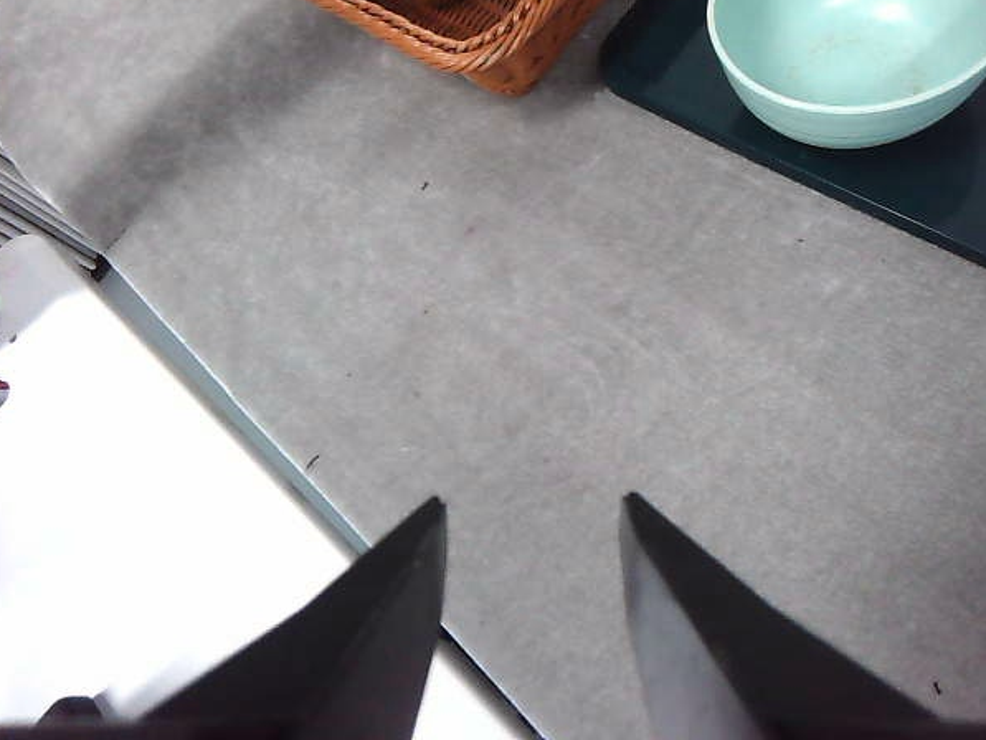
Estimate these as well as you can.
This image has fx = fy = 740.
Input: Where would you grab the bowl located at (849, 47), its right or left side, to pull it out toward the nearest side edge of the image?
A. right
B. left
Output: A
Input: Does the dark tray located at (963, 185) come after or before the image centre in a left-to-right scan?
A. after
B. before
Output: A
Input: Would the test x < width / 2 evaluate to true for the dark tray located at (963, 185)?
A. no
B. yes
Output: A
